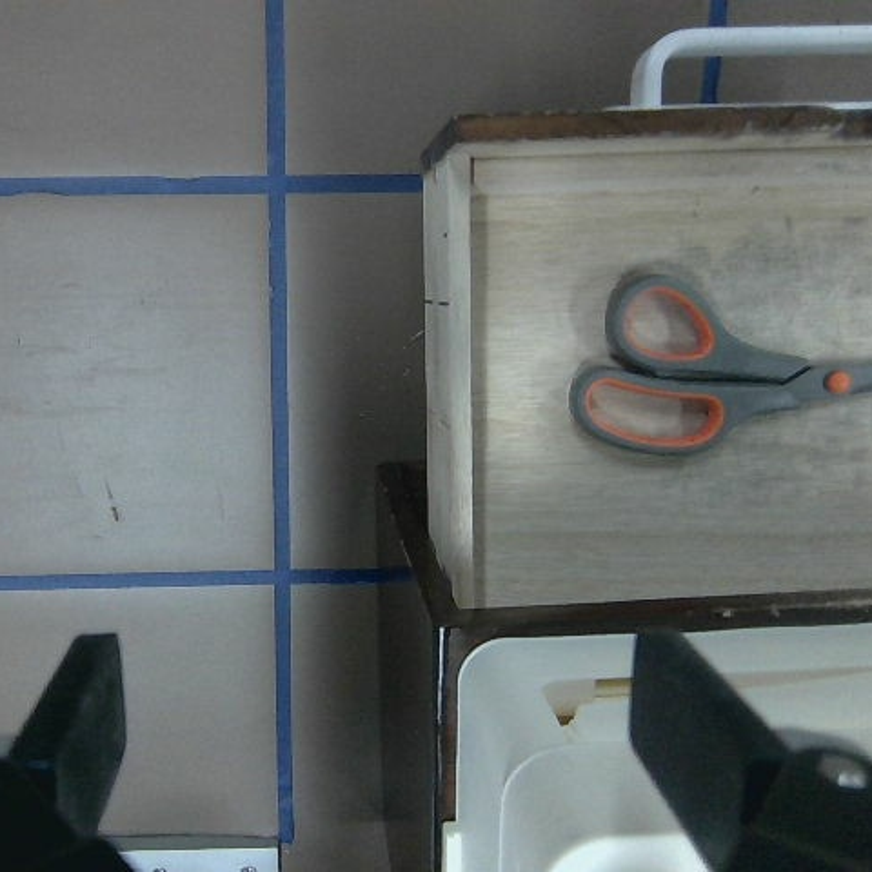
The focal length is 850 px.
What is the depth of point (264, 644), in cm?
52.7
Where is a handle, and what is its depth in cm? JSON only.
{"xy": [662, 326], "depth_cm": 36.7}
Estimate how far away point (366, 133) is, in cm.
45.7
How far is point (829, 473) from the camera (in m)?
0.379
